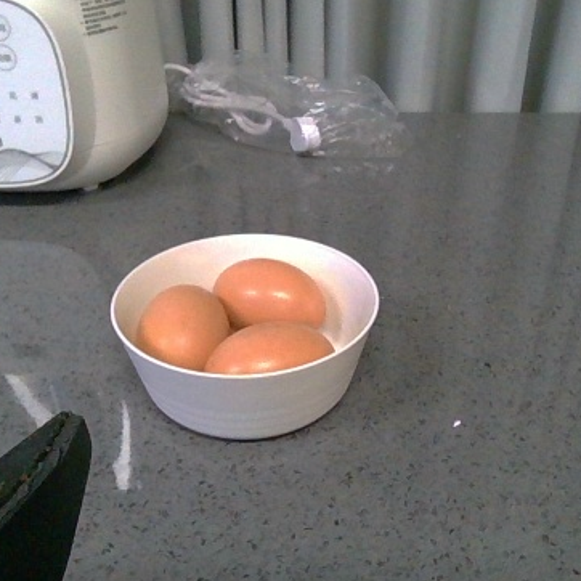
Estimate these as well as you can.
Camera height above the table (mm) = 197
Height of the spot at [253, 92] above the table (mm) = 42
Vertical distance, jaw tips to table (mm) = 127
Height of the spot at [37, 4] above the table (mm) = 148
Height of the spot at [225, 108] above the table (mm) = 24
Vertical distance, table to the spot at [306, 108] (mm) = 40
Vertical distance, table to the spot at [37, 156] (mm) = 47
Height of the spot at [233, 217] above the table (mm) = 0
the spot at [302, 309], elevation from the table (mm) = 33
